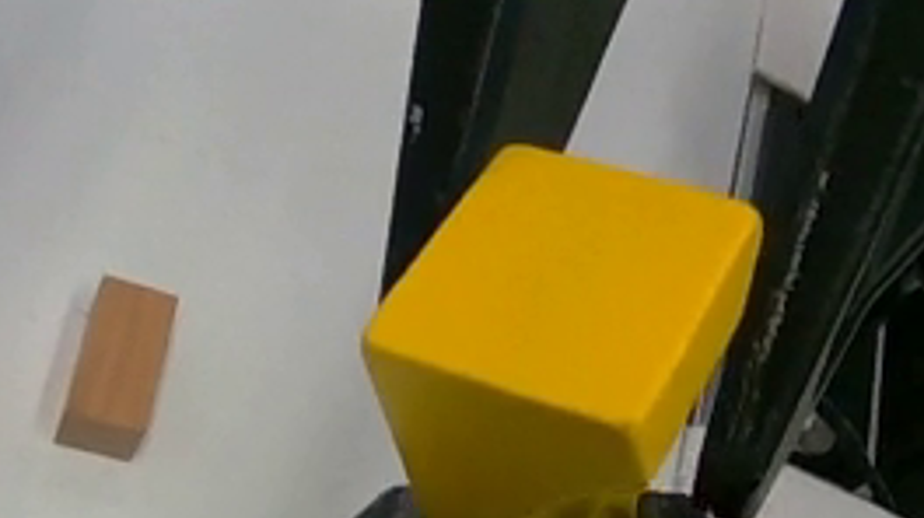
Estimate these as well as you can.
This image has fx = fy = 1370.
[request] If you covered the half of the photo that doesn't show the small tan block at column 131, row 320, which half would stay visible, right or left?
[reply] left
[request] If a text caption were centered exactly between the yellow block at column 544, row 355 and the small tan block at column 131, row 320, on which side of the caption would the yellow block at column 544, row 355 be: left or right?
[reply] right
